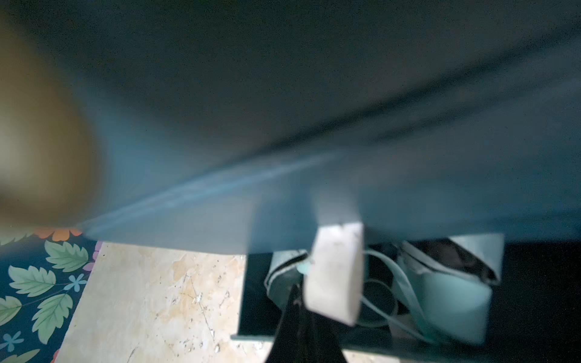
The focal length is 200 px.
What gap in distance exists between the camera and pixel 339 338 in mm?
108

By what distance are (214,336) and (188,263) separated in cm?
9.9

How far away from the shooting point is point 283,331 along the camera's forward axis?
2.54 inches

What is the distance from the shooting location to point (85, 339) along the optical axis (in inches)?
13.73

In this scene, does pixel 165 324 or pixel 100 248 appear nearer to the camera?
pixel 165 324

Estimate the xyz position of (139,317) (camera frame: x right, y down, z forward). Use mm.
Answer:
(-225, 186, 290)

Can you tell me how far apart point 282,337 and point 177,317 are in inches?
10.33

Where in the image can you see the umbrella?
(446, 292)

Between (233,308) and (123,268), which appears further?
(123,268)

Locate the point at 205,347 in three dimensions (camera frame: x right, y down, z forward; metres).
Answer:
(-0.096, 0.166, 0.213)

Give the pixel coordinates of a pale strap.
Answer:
[405,292]

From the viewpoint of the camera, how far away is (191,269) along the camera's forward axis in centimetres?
26.9

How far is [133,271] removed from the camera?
0.346 meters

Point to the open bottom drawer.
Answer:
(254, 298)

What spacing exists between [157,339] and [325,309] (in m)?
0.307

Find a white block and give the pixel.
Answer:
[333, 276]

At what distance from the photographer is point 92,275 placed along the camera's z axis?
1.405 feet

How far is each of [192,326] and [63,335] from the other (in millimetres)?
417

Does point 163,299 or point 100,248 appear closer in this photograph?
point 163,299

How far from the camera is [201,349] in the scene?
0.214m

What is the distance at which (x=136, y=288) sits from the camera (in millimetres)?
322
